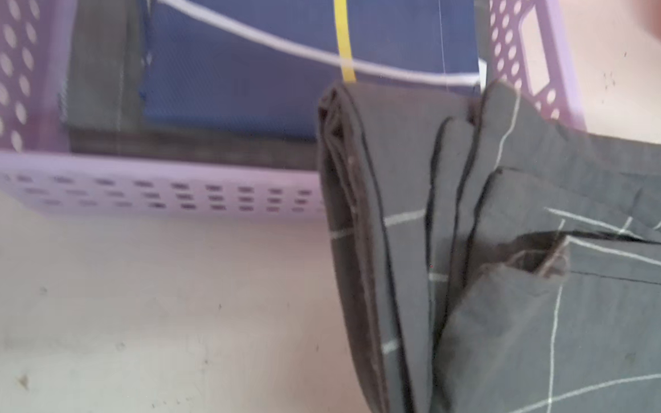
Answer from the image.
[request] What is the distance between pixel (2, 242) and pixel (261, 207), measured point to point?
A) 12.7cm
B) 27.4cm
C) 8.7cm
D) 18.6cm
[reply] A
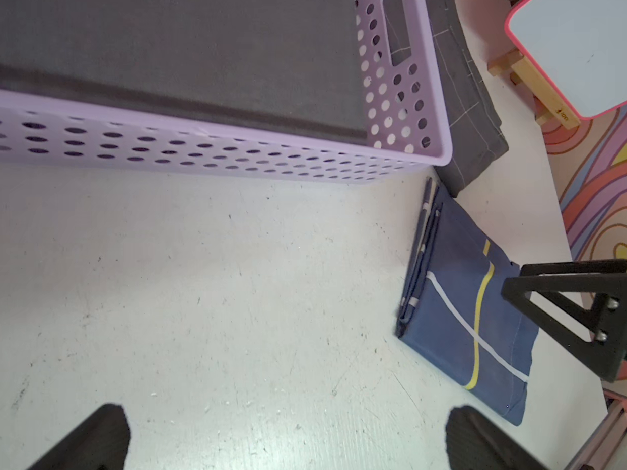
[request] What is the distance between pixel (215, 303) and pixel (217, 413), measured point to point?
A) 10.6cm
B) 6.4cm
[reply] B
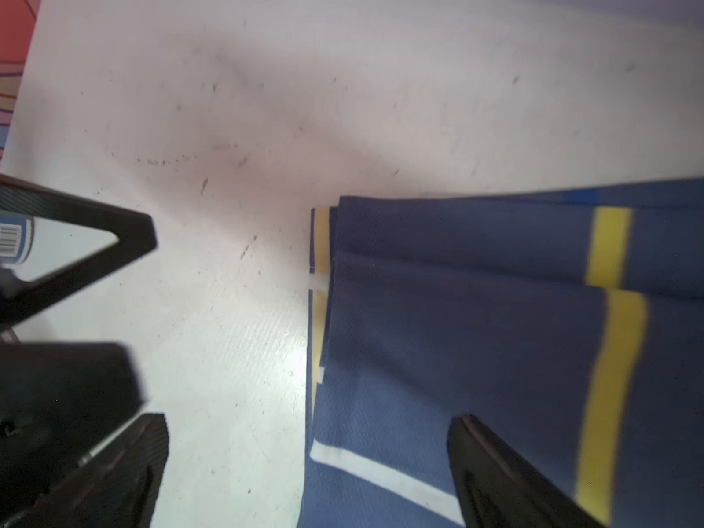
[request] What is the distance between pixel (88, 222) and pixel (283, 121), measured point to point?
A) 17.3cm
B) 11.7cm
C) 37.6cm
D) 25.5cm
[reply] B
